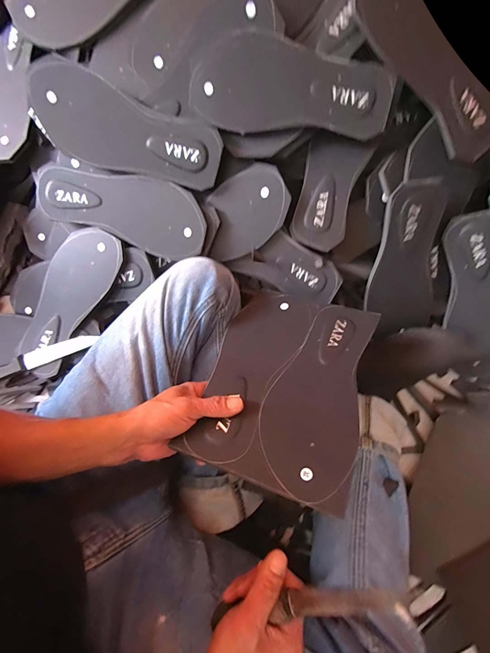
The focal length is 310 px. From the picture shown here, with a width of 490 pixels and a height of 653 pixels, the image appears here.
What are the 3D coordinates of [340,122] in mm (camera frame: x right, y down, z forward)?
(123, -263, 400)

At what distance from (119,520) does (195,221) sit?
0.392 metres

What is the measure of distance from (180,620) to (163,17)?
705mm

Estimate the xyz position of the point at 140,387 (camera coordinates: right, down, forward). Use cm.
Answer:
(-13.2, 7.7, 39.1)

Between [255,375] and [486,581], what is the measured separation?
0.468 m

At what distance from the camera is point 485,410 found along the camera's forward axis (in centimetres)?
46.1

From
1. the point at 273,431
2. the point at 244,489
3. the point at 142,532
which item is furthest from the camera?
the point at 244,489

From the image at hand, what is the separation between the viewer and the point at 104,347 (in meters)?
0.406

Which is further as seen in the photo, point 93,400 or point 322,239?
point 322,239

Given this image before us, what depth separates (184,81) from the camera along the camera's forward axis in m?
0.391

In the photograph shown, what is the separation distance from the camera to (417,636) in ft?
1.133

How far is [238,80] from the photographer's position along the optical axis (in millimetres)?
391

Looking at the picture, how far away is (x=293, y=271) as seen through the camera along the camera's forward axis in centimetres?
47.3

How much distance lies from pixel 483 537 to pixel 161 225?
63.5 cm

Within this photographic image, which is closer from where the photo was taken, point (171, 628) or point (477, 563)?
point (171, 628)

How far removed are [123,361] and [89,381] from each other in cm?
4.9

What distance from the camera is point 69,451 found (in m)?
0.294

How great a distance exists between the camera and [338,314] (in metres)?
0.416

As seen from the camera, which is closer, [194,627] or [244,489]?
[194,627]

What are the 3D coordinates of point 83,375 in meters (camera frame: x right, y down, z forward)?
(-0.207, 0.062, 0.399)

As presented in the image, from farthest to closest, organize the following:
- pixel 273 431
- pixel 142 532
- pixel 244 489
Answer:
pixel 244 489, pixel 142 532, pixel 273 431

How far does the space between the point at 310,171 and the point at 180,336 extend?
0.967 feet

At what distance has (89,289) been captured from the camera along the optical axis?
47.6cm
